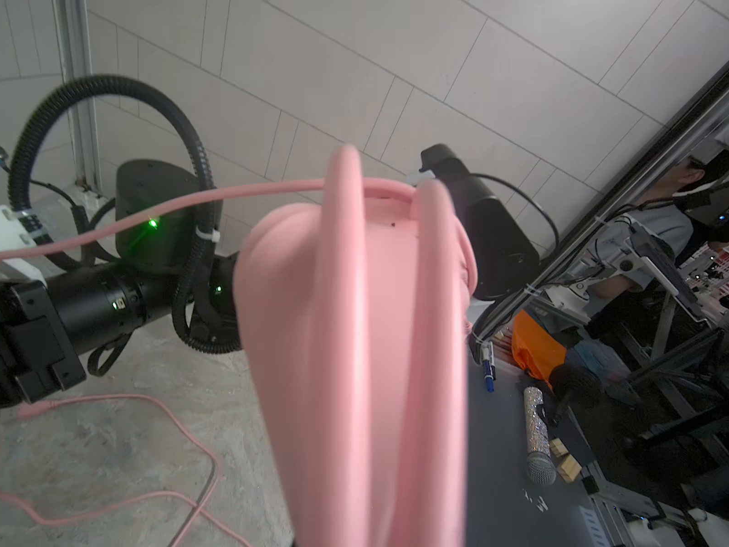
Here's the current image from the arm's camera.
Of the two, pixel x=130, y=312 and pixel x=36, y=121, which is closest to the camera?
Pixel x=36, y=121 is in front.
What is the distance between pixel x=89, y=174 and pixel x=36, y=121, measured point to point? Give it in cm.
roughly 66.2 cm
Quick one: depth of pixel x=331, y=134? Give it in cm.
Pixel x=331, y=134 sits about 60.9 cm away.
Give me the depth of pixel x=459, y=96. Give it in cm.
About 56.8 cm.
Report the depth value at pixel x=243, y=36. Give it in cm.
Close to 52.9 cm.
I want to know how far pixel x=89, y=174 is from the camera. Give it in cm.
Estimated at 64.7 cm.
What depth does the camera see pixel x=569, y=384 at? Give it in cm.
That's 80.5 cm.
